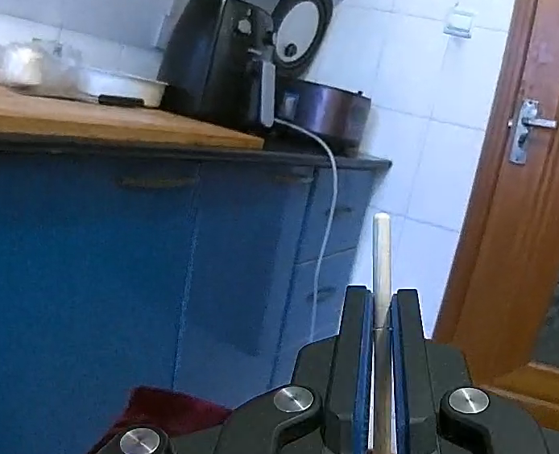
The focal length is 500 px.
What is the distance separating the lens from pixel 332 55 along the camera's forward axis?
1.496 m

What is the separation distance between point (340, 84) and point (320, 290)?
63.4cm

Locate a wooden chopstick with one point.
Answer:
[379,418]

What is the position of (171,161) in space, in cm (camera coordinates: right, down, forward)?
(-16.0, -9.2, 71.4)

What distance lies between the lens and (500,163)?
4.102 feet

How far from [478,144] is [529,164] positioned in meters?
0.162

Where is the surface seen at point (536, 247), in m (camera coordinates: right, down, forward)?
(0.688, 0.068, 1.223)

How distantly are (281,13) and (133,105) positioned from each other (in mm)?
599

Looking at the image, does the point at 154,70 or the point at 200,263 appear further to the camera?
the point at 154,70

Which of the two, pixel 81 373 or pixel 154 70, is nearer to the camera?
pixel 81 373

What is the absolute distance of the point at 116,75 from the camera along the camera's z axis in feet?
2.938

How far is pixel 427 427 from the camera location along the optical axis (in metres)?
0.070

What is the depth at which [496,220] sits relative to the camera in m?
1.269

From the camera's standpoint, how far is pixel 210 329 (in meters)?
0.944

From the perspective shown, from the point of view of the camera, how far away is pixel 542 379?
124.4cm

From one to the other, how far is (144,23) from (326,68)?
0.607m

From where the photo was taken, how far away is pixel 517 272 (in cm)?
125.4

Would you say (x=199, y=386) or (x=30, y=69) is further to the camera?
(x=199, y=386)
